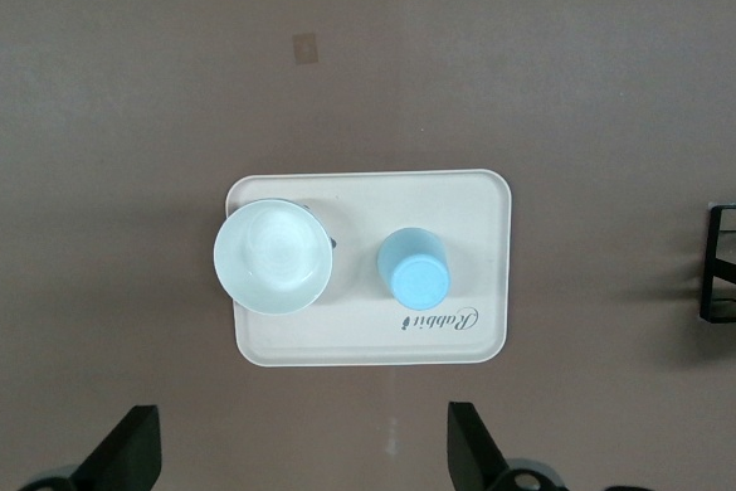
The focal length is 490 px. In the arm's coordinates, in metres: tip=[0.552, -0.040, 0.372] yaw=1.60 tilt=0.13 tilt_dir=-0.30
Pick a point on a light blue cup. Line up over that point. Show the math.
Light blue cup: at (413, 266)
Going straight down, the gripper lands at: (342, 211)
Offset right in the image ≈ 0.069 m
Offset up in the image ≈ -0.039 m
Image right, in the arm's axes = (cos(yaw), sin(yaw)) = (cos(1.60), sin(1.60)) = (-0.029, 1.000)
Image up, in the arm's axes = (-sin(yaw), cos(yaw)) = (-1.000, -0.029)
Move = offset right × image right + offset up × image up = 0.069 × (-0.029, 1.000) + (-0.039) × (-1.000, -0.029) = (0.037, 0.070) m
Target = tip + move = (0.552, -0.040) + (0.037, 0.070) = (0.589, 0.030) m
Length of the move = √(0.037² + 0.070²) = 0.079 m
Already lined up (within 0.02 m)? 0.079 ≥ 0.02, so no
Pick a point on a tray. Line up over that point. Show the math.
Tray: at (354, 326)
Going straight down, the gripper lands at: (342, 211)
Offset right in the image ≈ 0.011 m
Offset up in the image ≈ -0.133 m
Image right, in the arm's axes = (cos(yaw), sin(yaw)) = (cos(1.60), sin(1.60)) = (-0.029, 1.000)
Image up, in the arm's axes = (-sin(yaw), cos(yaw)) = (-1.000, -0.029)
Move = offset right × image right + offset up × image up = 0.011 × (-0.029, 1.000) + (-0.133) × (-1.000, -0.029) = (0.133, 0.015) m
Target = tip + move = (0.552, -0.040) + (0.133, 0.015) = (0.685, -0.025) m
Length of the move = √(0.133² + 0.015²) = 0.134 m
Already lined up (within 0.02 m)? 0.134 ≥ 0.02, so no
